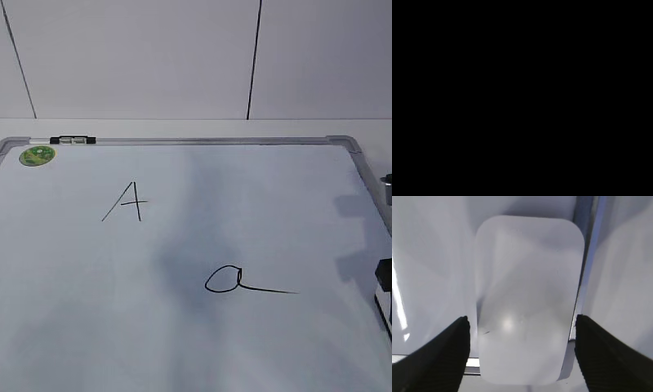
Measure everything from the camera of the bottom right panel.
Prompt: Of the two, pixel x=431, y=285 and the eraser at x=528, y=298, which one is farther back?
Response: It would be pixel x=431, y=285.

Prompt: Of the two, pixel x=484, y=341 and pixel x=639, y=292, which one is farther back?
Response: It would be pixel x=639, y=292.

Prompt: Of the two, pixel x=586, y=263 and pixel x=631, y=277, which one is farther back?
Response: It would be pixel x=631, y=277.

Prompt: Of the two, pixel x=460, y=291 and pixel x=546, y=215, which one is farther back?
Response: It would be pixel x=460, y=291.

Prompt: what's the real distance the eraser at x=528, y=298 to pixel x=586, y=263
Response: Close to 49 millimetres.

